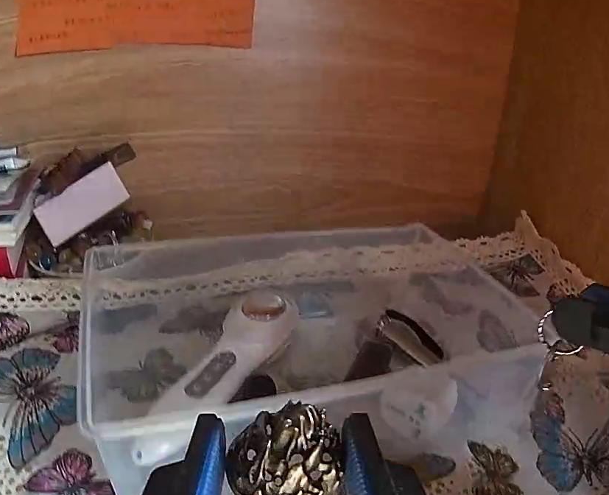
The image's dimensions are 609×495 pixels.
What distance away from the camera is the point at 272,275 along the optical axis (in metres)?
0.393

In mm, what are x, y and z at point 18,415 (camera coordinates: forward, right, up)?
(216, -171, -94)

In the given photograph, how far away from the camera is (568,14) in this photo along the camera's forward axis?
389 millimetres

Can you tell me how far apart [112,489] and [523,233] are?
0.477 metres

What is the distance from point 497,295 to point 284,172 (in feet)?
0.820

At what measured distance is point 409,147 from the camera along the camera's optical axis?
0.493 m

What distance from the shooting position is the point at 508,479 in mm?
224

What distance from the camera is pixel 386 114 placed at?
0.465 metres

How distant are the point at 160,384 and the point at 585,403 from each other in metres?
0.310

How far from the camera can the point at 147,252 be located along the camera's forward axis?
290 millimetres

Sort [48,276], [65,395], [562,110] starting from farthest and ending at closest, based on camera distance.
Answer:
[562,110] → [48,276] → [65,395]

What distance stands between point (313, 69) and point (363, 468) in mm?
395

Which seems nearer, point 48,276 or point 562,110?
point 48,276

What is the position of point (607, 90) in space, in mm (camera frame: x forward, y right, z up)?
(365, 305, 170)

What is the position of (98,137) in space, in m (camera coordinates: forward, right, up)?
(0.367, -0.181, 0.103)

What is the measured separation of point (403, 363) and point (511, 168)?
0.327m

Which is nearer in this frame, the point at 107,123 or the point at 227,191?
the point at 107,123

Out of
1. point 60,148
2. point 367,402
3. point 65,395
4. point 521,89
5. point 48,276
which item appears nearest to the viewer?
point 367,402

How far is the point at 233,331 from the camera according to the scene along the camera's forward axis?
27.6 cm

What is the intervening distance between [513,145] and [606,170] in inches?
5.44

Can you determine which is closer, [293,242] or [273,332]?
[273,332]

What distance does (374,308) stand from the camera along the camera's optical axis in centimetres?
37.7

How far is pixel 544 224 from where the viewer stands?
0.466 metres
